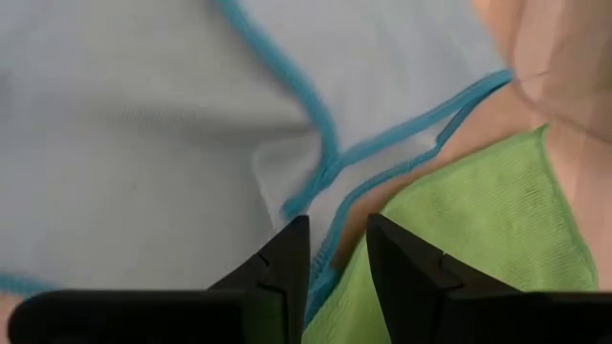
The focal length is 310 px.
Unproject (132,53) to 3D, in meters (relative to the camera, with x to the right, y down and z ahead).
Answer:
(-0.072, -0.050, 0.126)

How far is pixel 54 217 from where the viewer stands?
0.388 feet

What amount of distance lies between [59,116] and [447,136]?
17.9 cm

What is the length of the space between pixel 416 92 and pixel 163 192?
0.435 ft

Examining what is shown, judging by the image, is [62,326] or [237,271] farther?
[237,271]

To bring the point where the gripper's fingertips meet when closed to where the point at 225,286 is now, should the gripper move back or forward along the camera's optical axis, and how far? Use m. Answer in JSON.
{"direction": "back", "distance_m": 0.050}

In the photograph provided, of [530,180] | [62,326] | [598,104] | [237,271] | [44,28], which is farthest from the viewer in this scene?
[598,104]

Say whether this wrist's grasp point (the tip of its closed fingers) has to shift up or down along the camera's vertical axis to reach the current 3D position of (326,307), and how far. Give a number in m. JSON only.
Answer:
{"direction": "down", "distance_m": 0.040}

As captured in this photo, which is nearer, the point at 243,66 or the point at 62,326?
the point at 62,326

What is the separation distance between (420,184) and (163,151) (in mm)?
122

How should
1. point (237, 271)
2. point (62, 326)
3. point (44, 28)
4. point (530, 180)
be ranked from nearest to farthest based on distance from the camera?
point (62, 326) → point (237, 271) → point (44, 28) → point (530, 180)

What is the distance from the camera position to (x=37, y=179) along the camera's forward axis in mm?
117

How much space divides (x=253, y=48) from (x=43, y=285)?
12.7 cm

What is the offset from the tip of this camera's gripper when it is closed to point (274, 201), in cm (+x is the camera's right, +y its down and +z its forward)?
(-2.5, -0.6, 3.3)

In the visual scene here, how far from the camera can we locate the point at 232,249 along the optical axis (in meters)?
0.136

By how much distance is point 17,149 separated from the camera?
0.378 ft

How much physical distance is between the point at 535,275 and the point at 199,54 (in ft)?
0.693

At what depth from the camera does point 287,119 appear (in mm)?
144

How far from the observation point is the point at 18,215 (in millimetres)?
115

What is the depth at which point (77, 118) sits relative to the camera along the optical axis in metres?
0.121

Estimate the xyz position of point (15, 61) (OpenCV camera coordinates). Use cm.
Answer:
(-11.0, -4.2, 11.6)

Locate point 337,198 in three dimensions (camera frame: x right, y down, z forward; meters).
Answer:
(0.014, 0.012, 0.150)

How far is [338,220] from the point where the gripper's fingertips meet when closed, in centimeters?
4.1

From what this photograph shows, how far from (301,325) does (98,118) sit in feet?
0.363

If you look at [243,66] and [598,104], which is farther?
[598,104]

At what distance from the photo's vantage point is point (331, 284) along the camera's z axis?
142mm

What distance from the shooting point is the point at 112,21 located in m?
0.124
